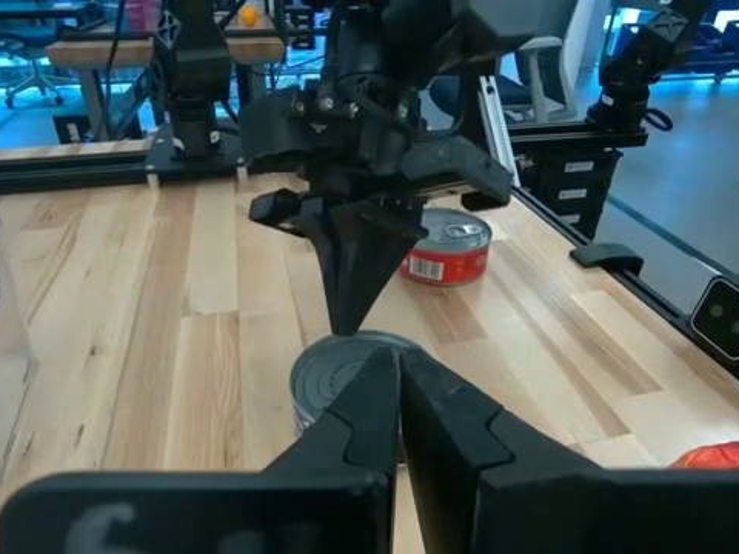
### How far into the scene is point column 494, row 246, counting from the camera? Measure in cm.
Its depth is about 47.9 cm.

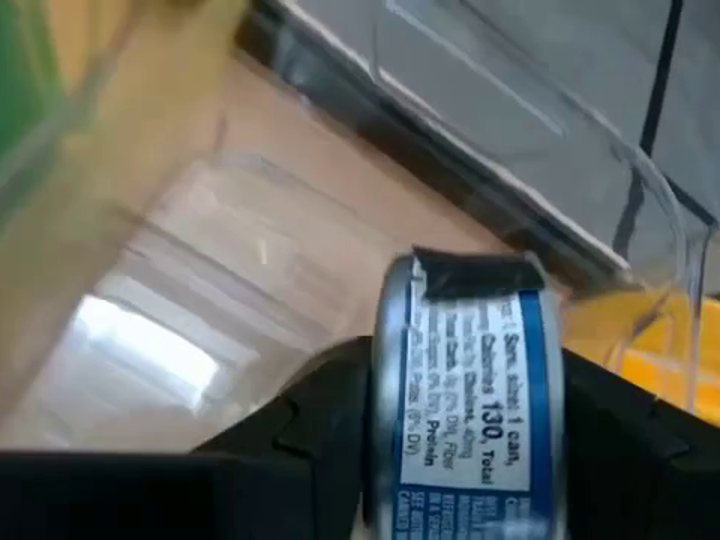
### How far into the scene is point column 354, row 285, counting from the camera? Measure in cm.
Its depth is about 21.9 cm.

